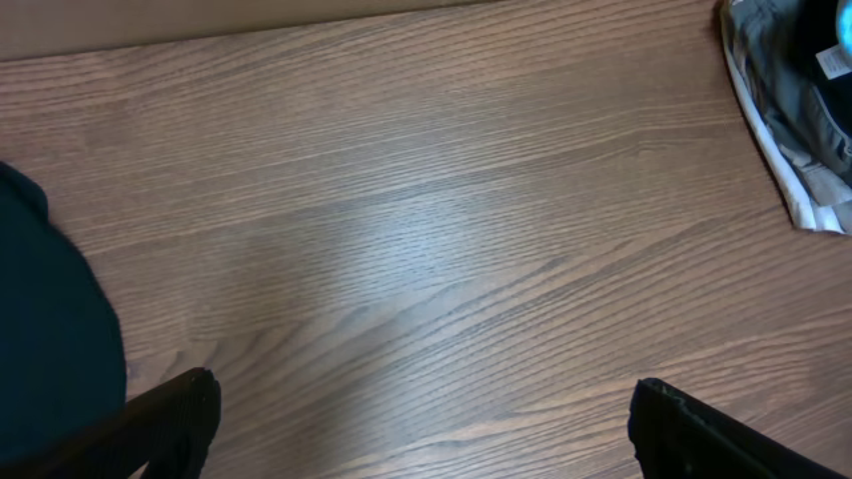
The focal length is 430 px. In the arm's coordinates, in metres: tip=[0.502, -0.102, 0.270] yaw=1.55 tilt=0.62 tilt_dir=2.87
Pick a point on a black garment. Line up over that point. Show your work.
Black garment: at (63, 377)
Spot straight below the gripper: (367, 327)
Gap right in the picture ≈ -0.221 m
Gap up in the picture ≈ -0.037 m
Picture right, in the arm's axes = (cos(yaw), sin(yaw)) = (cos(1.55), sin(1.55)) = (0.021, 1.000)
Picture up, in the arm's axes = (-sin(yaw), cos(yaw)) = (-1.000, 0.021)
Move = gap right × picture right + gap up × picture up = -0.221 × (0.021, 1.000) + (-0.037) × (-1.000, 0.021) = (0.032, -0.222) m
Target = tip + move = (0.502, -0.102) + (0.032, -0.222) = (0.534, -0.324) m
Distance to move = √(0.032² + (-0.222)²) = 0.224 m
Lined up to begin with (within 0.02 m)? 0.224 ≥ 0.02, so no
